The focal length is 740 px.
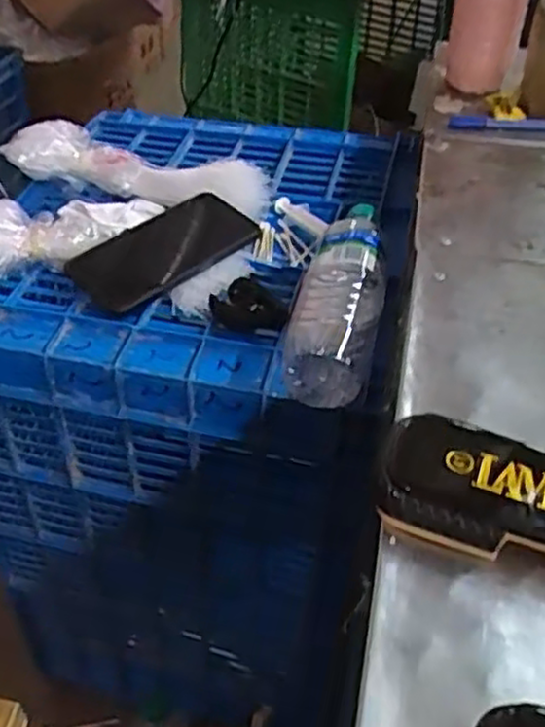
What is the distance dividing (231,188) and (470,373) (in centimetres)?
38.4

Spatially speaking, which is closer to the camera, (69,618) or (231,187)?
(231,187)

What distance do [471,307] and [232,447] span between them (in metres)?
0.24

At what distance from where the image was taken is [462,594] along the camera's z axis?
314mm

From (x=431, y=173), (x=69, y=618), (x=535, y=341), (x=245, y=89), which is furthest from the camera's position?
(x=245, y=89)

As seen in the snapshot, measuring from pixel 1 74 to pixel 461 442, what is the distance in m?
1.85

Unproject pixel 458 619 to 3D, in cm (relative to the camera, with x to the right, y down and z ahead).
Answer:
(7.7, 10.6, 30.0)

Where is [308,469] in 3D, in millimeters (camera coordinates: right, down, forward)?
(30, 89, 615)

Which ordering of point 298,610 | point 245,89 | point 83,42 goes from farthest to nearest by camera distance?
1. point 83,42
2. point 245,89
3. point 298,610

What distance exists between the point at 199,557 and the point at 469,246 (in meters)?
0.41

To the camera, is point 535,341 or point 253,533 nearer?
point 535,341

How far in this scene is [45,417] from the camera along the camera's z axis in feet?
2.09

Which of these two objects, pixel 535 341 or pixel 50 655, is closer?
pixel 535 341

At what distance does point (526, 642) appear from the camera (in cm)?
29.3

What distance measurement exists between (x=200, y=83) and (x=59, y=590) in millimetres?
1337

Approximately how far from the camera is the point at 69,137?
2.524ft

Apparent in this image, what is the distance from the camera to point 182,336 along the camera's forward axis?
0.61 metres

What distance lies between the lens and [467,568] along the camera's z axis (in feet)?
1.06

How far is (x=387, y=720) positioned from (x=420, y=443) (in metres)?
0.12

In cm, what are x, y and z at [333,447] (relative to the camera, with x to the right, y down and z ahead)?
(4.9, 6.7, 58.5)

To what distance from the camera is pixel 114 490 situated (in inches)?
27.17

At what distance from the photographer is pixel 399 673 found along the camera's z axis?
0.28 m

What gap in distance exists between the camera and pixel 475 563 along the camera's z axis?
0.32 metres
